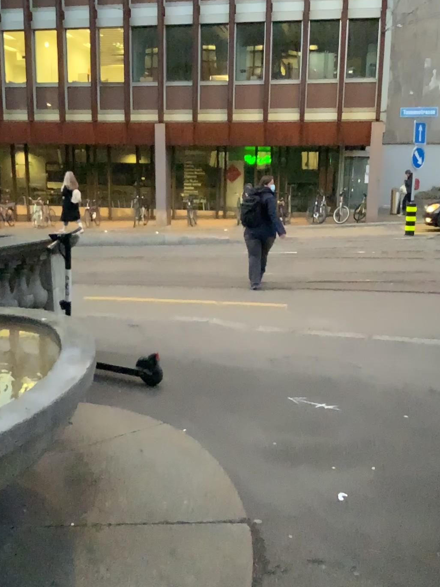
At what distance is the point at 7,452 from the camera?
86.0 inches

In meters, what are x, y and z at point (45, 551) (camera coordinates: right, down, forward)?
(-0.72, 1.07, 2.82)

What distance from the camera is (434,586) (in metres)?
2.65

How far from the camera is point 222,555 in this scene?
2842mm

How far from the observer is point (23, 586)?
8.45 ft

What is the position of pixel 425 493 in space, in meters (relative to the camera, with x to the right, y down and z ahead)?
(1.02, 0.99, 3.38)

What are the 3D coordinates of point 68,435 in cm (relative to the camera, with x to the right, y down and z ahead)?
(-91, 85, 407)

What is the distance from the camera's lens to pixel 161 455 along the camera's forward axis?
3834 millimetres

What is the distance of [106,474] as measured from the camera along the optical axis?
3574 millimetres

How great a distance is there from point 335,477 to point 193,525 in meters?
0.89

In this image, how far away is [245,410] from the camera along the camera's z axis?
14.9 ft

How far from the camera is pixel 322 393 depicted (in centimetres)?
486

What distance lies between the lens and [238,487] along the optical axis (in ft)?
11.4
